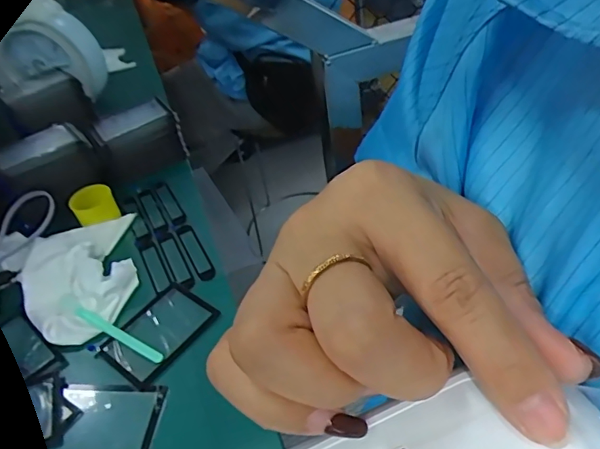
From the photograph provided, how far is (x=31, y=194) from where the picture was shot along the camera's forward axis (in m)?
0.493

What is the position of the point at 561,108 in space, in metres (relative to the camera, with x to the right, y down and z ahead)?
(0.081, -0.036, 0.157)

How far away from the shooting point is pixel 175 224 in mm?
496

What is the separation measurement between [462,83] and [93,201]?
40.5 centimetres

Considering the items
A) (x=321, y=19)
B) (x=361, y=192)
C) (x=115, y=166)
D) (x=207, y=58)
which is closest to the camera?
(x=361, y=192)

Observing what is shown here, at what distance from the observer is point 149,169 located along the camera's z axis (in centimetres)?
54.6

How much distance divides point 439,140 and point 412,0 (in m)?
0.200

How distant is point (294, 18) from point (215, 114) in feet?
3.216

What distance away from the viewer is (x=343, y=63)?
1.118 ft

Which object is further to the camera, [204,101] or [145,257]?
[204,101]

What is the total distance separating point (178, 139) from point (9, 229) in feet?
0.629

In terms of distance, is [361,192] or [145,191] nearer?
[361,192]

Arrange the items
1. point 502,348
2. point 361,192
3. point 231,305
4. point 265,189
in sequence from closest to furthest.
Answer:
point 502,348
point 361,192
point 231,305
point 265,189

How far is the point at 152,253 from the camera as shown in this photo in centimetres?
47.0

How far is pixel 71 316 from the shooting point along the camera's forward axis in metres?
0.418

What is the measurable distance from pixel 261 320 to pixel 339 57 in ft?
0.829

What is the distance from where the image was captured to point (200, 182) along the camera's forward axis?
56.3cm

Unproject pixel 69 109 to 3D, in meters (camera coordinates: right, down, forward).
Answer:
(-0.264, -0.131, 0.583)

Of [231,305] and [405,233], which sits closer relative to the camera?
[405,233]

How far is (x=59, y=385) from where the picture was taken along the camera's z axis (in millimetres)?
378

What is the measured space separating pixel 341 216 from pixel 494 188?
0.220ft

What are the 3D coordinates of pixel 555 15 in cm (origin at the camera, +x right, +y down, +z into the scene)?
(6.8, -5.5, 13.5)

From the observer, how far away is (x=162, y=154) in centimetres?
55.6
